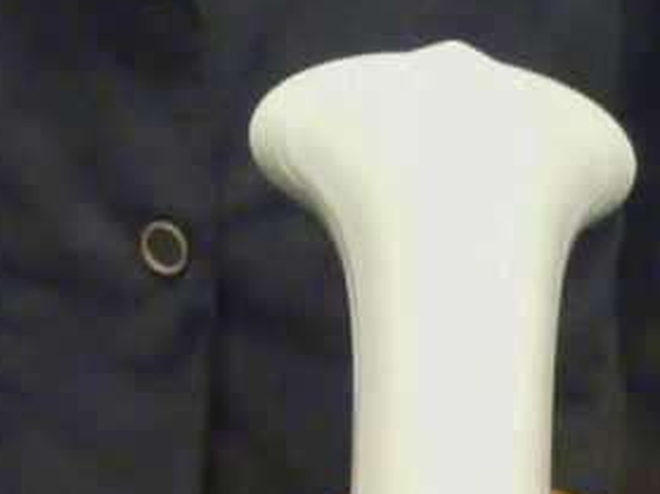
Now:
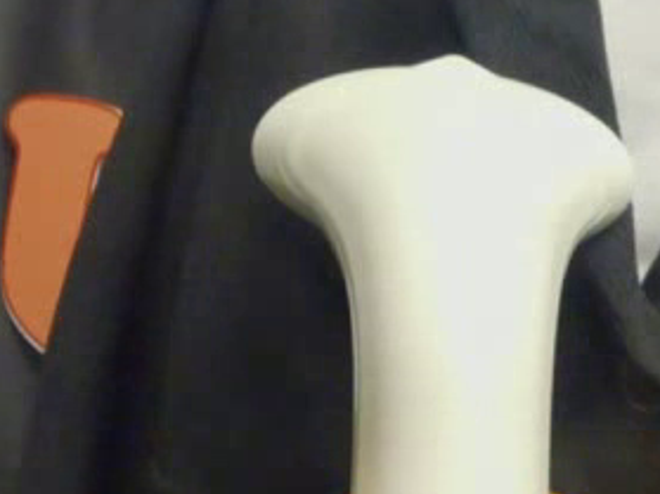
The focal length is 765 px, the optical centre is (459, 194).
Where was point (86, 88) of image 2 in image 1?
out of view
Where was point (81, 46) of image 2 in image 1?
out of view
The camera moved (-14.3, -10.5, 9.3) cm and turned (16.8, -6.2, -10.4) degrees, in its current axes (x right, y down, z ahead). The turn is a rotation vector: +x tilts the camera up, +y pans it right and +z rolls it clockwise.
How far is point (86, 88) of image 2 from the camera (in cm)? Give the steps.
Same point in image 1: out of view, so can't triangulate
Estimated depth ≈ 66.4 cm
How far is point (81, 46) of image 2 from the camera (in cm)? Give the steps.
Same point in image 1: out of view, so can't triangulate
Estimated depth ≈ 67.4 cm
